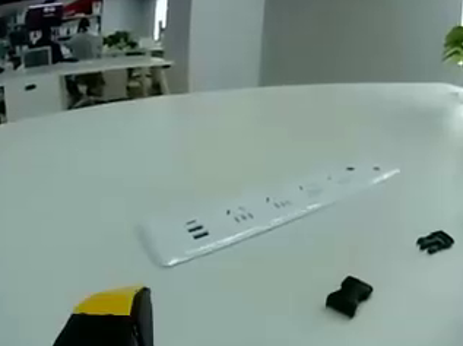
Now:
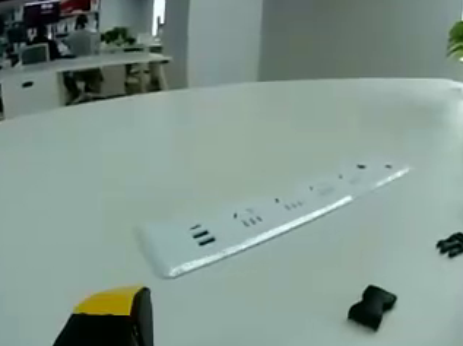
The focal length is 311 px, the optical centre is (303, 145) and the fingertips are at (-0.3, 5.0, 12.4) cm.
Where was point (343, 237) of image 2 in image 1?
[329, 233]
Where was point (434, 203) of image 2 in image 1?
[421, 204]
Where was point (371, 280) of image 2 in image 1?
[351, 271]
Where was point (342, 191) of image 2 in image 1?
[330, 192]
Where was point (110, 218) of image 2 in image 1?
[112, 214]
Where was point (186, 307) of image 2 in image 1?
[181, 299]
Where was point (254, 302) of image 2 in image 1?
[242, 290]
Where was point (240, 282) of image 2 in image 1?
[230, 272]
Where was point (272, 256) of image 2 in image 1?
[261, 249]
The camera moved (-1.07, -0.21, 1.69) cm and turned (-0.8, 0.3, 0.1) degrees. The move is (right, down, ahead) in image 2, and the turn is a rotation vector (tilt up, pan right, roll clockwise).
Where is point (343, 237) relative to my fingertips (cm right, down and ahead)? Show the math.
Same point in image 1: (329, 233)
Lens distortion: small
Without the rotation = (329, 233) rotated by (0.8, -0.3, -0.1) degrees = (327, 228)
Parallax in x = 327 − 343 = -16 px
Pixels from centre = 327 − 303 = 24 px
Depth = (focal length × move right − pixels from centre × move ahead) ÷ parallax = (311 × (-1.07) − 24 × 1.69) ÷ (-16) = (-332.77 − 40.56) ÷ (-16) = -373.33 ÷ (-16) = 23.3 cm
Right of the camera ≈ 3.2 cm
Down from the camera ≈ 7.2 cm
From the fingertips = (right, down, depth) − fingertips = (3.2, 7.2, 23.3) − (-0.3, 5.0, 12.4) = (3.5, 2.2, 10.9) cm
Between the fingers? no
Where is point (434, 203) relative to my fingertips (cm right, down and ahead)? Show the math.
Same point in image 1: (421, 204)
Lens distortion: too large to triangulate
Depth ≈ 28.6 cm
Right of the camera ≈ 13.1 cm
Down from the camera ≈ 5.8 cm
From the fingertips = (right, down, depth) − fingertips = (13.1, 5.8, 28.6) − (-0.3, 5.0, 12.4) = (13.4, 0.8, 16.2) cm
Between the fingers? no
